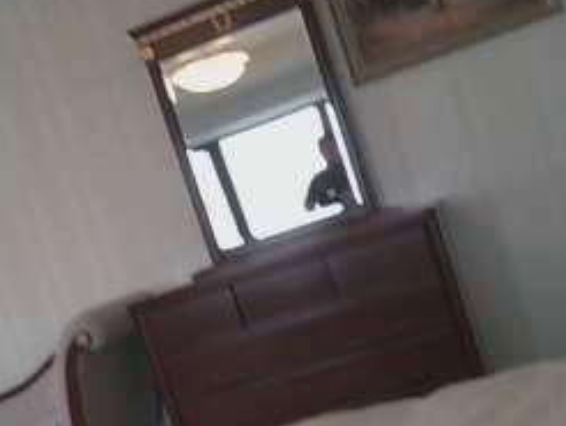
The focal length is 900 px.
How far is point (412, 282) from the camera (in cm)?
309.4
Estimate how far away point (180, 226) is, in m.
3.749
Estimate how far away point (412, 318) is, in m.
3.118
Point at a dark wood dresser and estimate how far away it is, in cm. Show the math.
Position in the image: (343, 318)
Edges: (157, 379), (456, 285)
Apparent size = √((456 − 157)² + (379 − 285)²) = 313 px
True size ≈ 114.7 cm
Depth = focal length × true size / apparent size = 900 × 114.7 / 313 = 329.8 cm
